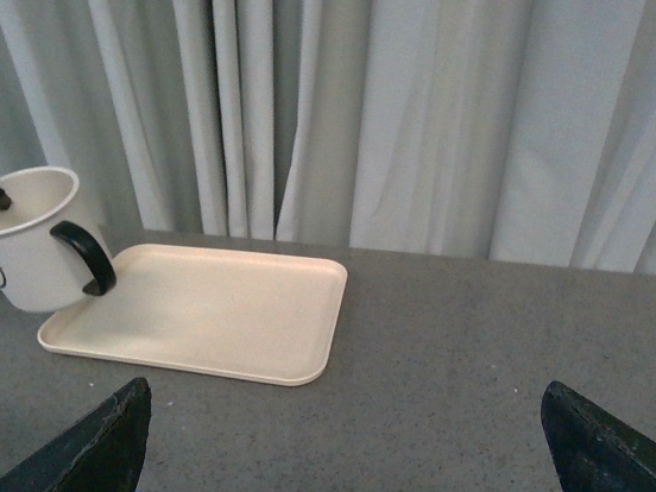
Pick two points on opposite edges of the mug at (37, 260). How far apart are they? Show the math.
True size: about 13.1 cm
Opposite edges: (3, 177), (57, 309)
Size in the image = sqrt((57 - 3)^2 + (309 - 177)^2) = 143 px
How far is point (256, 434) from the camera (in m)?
0.395
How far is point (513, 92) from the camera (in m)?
0.537
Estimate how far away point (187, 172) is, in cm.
69.5
